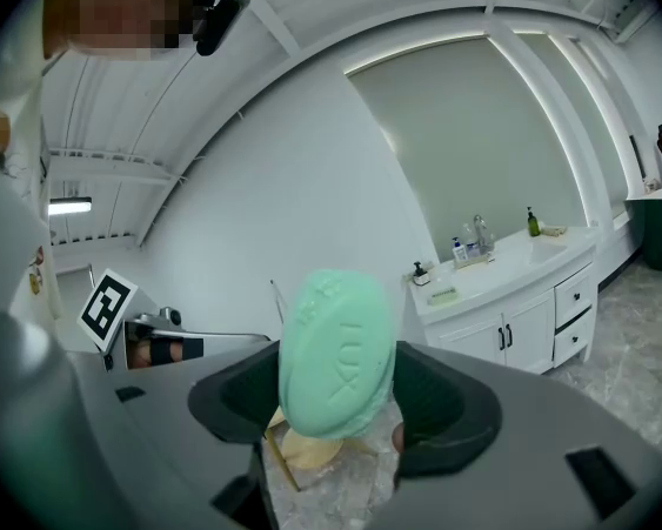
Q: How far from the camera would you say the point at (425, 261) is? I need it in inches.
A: 40.0 inches.
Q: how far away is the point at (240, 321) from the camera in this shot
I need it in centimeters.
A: 165.5 centimeters.
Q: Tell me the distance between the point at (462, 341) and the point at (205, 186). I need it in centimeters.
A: 239.5 centimeters.
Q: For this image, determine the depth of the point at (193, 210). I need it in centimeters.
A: 169.3 centimeters.
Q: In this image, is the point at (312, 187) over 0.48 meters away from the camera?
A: Yes.
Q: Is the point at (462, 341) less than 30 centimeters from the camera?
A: No.
